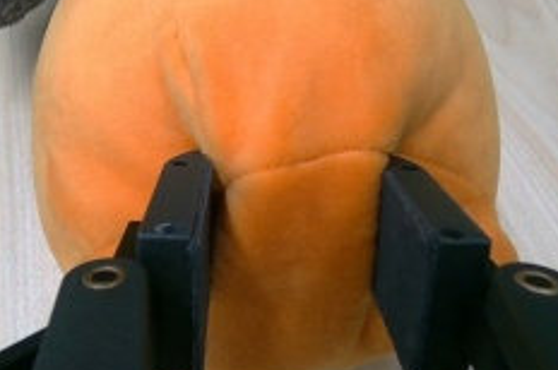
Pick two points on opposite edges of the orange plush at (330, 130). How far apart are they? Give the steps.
Real span ~ 9.9 cm
Edges: (38, 190), (493, 97)
Span in pixels = sqrt((493 - 38)**2 + (190 - 97)**2) = 464 px
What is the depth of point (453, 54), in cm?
10.0
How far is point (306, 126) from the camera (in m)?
0.09
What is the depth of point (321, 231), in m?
0.09
